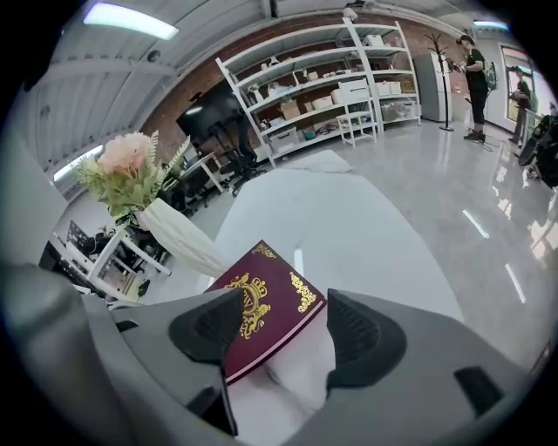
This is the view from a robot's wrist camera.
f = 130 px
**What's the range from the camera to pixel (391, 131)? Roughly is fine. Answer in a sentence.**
The depth of pixel (391, 131) is 1.6m.

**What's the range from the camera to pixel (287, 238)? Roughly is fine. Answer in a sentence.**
The depth of pixel (287, 238) is 0.3m.

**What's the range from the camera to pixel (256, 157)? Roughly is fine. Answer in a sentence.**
The depth of pixel (256, 157) is 1.9m.

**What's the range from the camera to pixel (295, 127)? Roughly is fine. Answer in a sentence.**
The depth of pixel (295, 127) is 1.7m.

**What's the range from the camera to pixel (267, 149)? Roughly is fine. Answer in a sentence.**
The depth of pixel (267, 149) is 2.1m.

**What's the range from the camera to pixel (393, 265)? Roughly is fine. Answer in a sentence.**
The depth of pixel (393, 265) is 0.2m.

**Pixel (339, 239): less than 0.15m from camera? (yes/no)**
no

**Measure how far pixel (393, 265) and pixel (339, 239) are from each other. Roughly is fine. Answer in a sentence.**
The direct distance between pixel (393, 265) and pixel (339, 239) works out to 0.1m.

